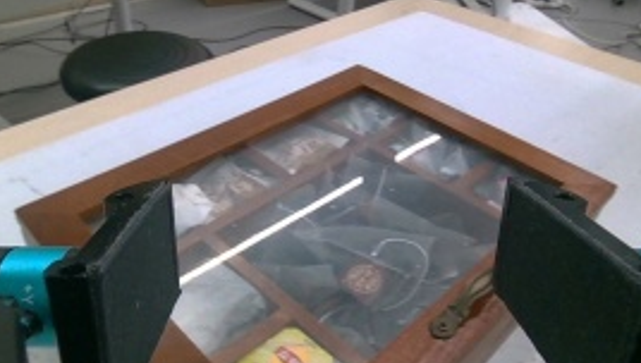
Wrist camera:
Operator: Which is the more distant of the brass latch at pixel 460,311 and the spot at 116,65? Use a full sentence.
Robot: Depth comparison of the brass latch at pixel 460,311 and the spot at 116,65: the farther is the spot at 116,65.
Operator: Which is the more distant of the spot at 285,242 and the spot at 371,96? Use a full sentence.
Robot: Depth comparison of the spot at 285,242 and the spot at 371,96: the farther is the spot at 371,96.
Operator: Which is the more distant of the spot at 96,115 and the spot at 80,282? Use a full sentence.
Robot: Depth comparison of the spot at 96,115 and the spot at 80,282: the farther is the spot at 96,115.
